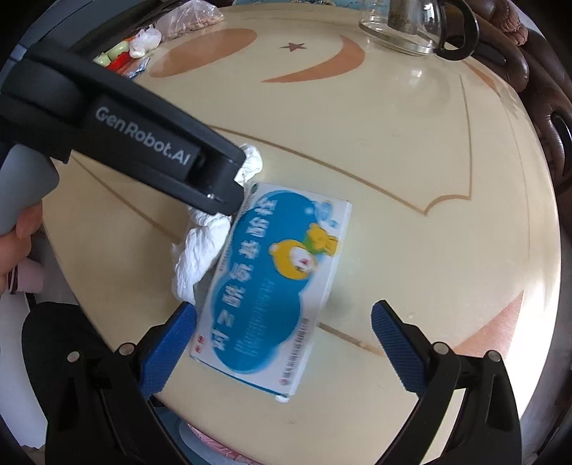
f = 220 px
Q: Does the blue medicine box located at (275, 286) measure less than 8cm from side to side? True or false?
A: true
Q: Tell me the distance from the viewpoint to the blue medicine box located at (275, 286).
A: ~4.3in
